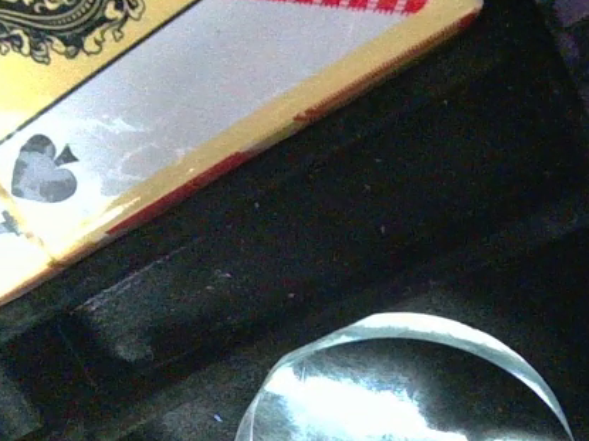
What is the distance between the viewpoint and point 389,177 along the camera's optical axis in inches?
3.53

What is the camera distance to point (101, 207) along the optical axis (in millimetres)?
81

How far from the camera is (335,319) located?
8.8cm

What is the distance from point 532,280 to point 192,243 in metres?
0.058

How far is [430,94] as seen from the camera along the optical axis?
0.076 meters

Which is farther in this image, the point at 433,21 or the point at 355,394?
the point at 355,394

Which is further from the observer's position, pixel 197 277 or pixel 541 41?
pixel 197 277

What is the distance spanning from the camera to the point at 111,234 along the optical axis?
3.26 inches

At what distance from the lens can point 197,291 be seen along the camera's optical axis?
10.3 centimetres

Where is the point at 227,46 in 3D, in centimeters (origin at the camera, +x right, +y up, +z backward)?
(-0.8, 2.2, -7.2)

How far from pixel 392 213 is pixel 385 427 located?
0.115 feet

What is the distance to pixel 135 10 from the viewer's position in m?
0.073

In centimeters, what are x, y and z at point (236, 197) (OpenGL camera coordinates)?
(-0.9, 0.3, -8.8)

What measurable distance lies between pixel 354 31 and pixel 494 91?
0.027 metres

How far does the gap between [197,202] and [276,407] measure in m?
0.037

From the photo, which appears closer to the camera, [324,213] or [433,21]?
[433,21]

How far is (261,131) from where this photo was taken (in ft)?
0.242

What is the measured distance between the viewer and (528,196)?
0.082m

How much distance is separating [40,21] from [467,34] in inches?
2.19

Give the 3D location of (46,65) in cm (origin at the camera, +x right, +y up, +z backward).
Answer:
(-3.3, 2.0, -7.8)

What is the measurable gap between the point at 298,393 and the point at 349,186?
0.116ft
